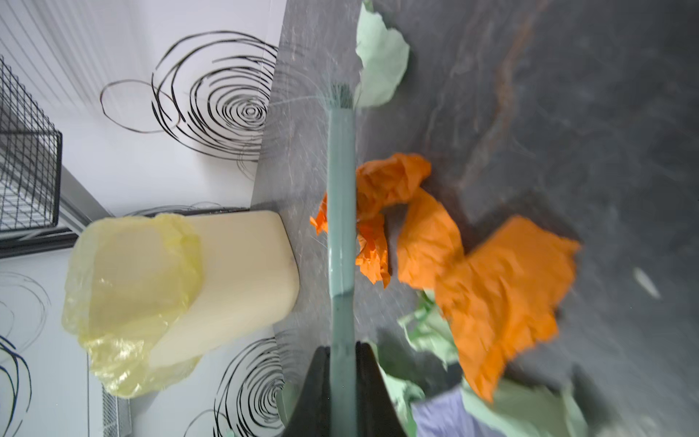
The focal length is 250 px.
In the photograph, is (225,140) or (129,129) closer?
(129,129)

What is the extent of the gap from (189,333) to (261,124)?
1.350ft

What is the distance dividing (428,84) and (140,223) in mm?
417

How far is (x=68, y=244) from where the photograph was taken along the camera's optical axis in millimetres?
655

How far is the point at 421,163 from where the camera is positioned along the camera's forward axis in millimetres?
152

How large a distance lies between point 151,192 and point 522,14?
820 millimetres

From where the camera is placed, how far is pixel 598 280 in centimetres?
9.4

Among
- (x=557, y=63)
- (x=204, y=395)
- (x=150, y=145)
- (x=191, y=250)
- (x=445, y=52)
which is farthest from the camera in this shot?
(x=204, y=395)

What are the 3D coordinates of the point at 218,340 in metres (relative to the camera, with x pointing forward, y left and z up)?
(0.397, 0.200, -0.187)

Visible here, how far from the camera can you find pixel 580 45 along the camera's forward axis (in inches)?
3.53

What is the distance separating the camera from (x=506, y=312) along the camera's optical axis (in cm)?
11.0

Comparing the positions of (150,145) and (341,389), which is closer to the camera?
(341,389)

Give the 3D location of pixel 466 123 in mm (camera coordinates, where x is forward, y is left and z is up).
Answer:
(131, -67, 47)

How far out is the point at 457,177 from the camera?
140mm

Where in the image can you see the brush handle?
(341, 190)

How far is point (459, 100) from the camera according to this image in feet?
0.434

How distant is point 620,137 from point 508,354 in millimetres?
93

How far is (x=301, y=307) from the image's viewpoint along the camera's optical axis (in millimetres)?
447
